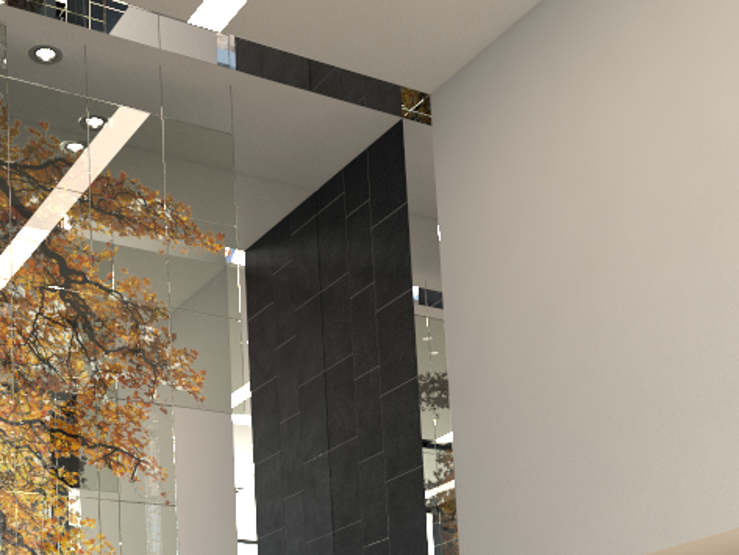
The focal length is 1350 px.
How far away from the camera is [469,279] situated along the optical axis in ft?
26.6

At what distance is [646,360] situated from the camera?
675cm

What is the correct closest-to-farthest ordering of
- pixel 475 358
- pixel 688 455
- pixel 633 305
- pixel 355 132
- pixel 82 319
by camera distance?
pixel 688 455 < pixel 633 305 < pixel 82 319 < pixel 475 358 < pixel 355 132

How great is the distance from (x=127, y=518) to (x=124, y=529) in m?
0.07

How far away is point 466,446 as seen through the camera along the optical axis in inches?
308

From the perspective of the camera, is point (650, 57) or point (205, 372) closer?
point (650, 57)

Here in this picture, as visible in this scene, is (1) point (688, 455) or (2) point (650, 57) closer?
(1) point (688, 455)

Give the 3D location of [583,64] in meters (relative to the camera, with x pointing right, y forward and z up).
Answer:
(1.10, 7.61, 1.04)

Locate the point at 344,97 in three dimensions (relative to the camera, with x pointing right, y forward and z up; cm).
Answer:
(-16, 877, 103)

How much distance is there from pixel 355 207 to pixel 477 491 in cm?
243

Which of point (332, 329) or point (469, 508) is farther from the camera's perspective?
point (332, 329)

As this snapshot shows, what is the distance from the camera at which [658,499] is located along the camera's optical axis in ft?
21.2

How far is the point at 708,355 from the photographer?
6408 millimetres

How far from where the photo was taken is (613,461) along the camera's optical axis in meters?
6.79

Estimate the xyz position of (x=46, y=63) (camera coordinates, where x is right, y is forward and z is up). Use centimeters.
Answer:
(-184, 823, 116)

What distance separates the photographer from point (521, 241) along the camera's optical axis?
7.77 meters

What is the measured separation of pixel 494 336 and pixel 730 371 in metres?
1.79

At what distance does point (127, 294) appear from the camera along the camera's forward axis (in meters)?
7.63

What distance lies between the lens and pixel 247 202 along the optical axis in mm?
9484

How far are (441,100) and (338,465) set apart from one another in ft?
7.59

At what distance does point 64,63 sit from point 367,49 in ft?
5.64

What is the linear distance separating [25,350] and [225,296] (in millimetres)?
1295

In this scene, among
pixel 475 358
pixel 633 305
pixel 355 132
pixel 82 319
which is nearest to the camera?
pixel 633 305
